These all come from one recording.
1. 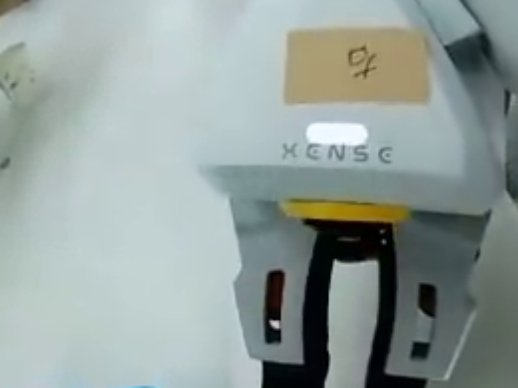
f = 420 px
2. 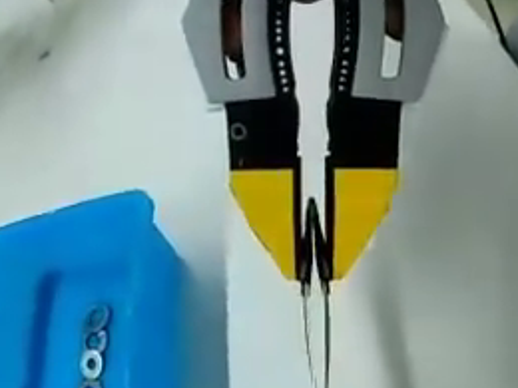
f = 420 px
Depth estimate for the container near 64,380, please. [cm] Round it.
20

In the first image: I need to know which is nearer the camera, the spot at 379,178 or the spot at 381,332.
spot at 379,178

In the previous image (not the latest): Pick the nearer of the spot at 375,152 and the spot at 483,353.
spot at 375,152

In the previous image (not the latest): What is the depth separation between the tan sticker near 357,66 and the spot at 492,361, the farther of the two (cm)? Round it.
13

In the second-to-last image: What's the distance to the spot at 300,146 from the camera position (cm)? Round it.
7

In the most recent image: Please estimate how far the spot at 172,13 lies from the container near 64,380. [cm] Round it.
39

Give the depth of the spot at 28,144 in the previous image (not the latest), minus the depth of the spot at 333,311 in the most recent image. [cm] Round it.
27

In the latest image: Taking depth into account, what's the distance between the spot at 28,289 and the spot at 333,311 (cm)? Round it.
19

